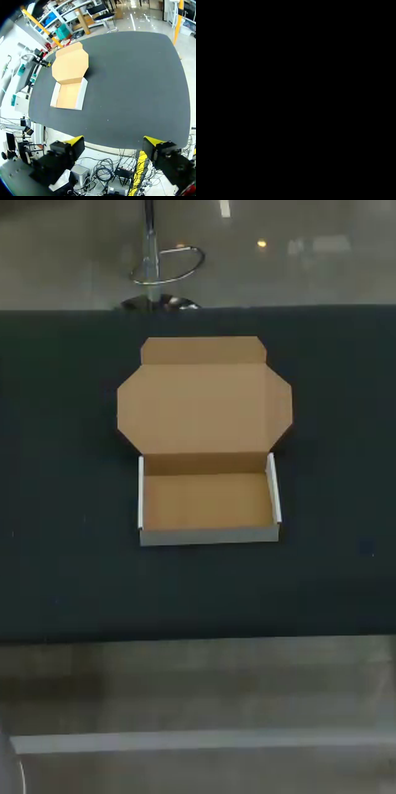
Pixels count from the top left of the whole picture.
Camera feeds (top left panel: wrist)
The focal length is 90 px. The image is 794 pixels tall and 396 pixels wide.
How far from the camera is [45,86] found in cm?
58.3

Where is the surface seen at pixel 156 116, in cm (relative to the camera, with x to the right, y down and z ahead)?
(20.7, 6.3, 24.8)

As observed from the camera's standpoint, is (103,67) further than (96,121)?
Yes

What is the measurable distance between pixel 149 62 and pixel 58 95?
0.516 meters

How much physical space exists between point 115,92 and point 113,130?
0.151 m

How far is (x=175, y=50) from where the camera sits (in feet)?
0.904

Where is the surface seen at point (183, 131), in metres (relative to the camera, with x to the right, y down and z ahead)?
(0.320, 0.122, 0.179)

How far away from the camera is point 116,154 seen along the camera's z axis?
832 millimetres

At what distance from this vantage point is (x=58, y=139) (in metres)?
1.325

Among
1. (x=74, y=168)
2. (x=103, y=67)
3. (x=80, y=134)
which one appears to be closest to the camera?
(x=80, y=134)

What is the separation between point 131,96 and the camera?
1.008 ft

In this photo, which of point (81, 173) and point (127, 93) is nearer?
point (127, 93)

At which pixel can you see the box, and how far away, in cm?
[69,79], 41.5 cm

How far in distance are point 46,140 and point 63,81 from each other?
1.723m

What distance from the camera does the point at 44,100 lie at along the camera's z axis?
21.00 inches

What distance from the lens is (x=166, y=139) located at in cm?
20.6

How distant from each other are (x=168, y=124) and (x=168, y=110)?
0.054 m

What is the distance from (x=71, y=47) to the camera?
0.358 m
